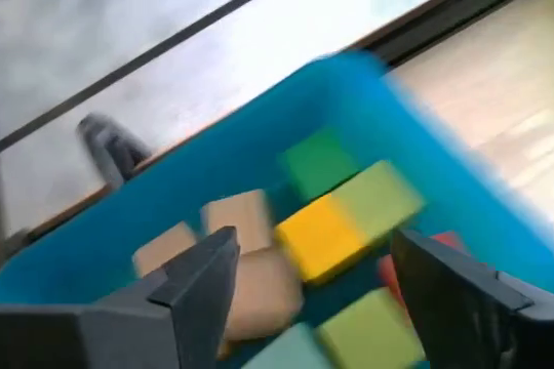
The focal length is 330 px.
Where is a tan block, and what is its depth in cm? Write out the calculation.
Pixel: (240, 210)
Opposite edges: (231, 197), (247, 252)
Apparent size = sqrt((247 - 231)^2 + (252 - 197)^2) = 57 px
True size: about 2.9 cm
Depth = focal length * true size / apparent size = 330 * 2.9 / 57 = 16.8 cm
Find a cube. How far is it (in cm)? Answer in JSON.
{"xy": [368, 336], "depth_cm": 11.9}
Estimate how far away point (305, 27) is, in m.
1.348
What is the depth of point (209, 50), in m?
1.421
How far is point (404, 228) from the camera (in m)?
0.147
